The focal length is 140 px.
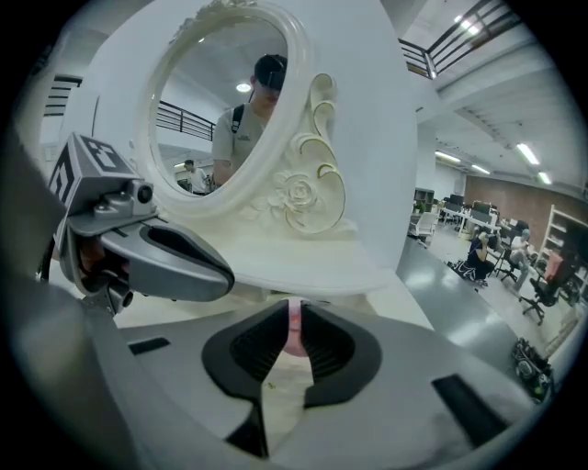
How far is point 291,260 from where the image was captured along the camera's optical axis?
0.23 metres

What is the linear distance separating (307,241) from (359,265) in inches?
4.60

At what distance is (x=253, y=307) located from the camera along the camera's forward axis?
89 mm

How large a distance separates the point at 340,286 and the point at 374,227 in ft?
0.64

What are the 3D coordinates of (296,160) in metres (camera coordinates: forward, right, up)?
(0.236, 0.004, 0.131)

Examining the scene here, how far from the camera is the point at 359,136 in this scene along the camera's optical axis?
0.22 metres

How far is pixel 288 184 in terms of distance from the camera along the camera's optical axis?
0.25 meters

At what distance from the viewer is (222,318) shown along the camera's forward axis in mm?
66

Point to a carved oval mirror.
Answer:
(220, 101)

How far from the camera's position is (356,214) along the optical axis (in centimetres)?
27.5

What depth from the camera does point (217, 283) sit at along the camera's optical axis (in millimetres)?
92

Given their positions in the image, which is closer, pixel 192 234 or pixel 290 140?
pixel 192 234

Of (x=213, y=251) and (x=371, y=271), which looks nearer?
(x=213, y=251)

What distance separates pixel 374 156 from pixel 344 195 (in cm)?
11.0

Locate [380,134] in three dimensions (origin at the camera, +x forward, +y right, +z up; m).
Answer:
(0.220, 0.177, 0.199)

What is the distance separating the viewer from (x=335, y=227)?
26.7 centimetres

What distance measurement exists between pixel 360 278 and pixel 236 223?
267 millimetres

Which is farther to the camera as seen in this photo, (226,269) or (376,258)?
(376,258)
